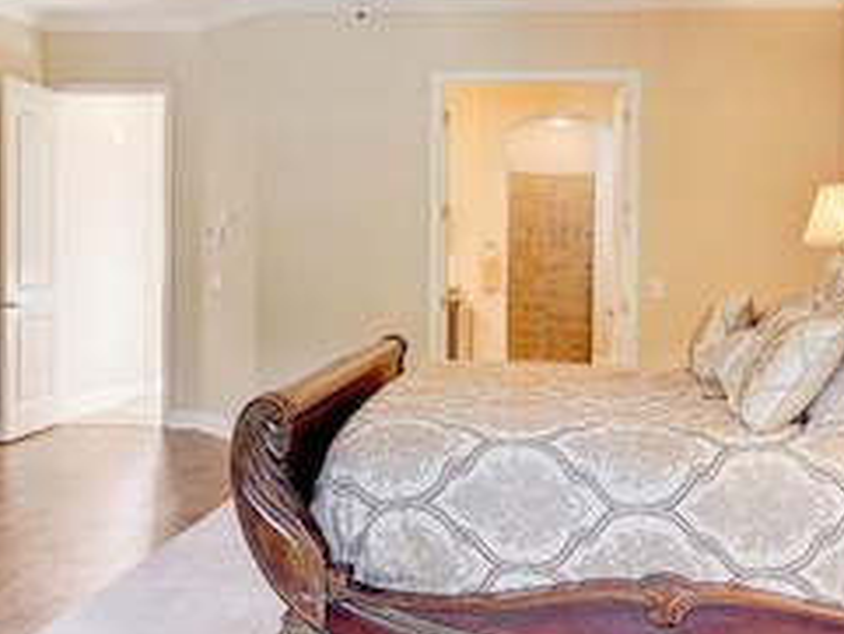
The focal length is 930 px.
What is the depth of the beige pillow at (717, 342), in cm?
376.8
